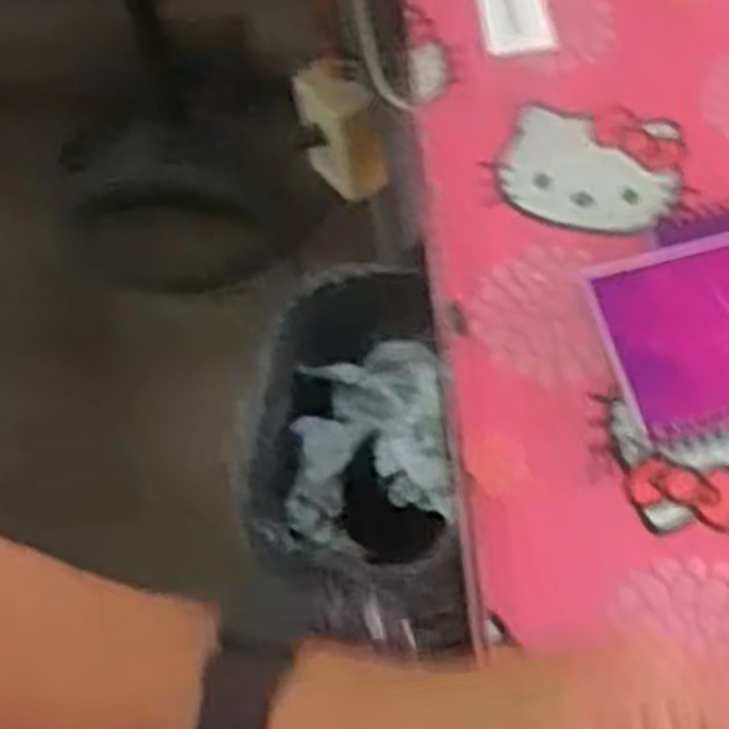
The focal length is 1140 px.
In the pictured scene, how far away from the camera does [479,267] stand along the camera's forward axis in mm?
476

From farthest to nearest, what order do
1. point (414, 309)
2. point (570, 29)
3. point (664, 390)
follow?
point (414, 309) → point (570, 29) → point (664, 390)

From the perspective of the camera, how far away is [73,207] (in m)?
1.72

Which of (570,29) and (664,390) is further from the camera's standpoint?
(570,29)

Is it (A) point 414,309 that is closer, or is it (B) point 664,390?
(B) point 664,390

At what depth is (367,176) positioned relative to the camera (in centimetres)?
118.1

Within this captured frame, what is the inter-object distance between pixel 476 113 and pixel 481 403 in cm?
15.6

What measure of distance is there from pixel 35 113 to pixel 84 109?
0.11 meters

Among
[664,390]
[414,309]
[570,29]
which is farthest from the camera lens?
[414,309]

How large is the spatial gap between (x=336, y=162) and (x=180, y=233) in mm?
581

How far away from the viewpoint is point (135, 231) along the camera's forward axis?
1.73 m

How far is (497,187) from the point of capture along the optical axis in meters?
0.50

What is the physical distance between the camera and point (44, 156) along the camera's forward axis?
5.549ft

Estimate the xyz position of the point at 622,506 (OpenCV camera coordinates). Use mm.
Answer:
(94, 52, 407)

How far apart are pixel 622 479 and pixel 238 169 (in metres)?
1.26

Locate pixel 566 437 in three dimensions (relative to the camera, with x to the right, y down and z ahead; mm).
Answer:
(76, 28, 423)

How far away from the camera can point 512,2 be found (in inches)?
22.38

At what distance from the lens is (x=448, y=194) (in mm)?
501

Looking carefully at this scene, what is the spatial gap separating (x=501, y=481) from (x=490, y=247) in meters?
0.11

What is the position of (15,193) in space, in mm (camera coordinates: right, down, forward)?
(-491, -242, 1721)

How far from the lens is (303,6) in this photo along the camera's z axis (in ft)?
5.36

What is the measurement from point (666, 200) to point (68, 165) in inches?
52.24
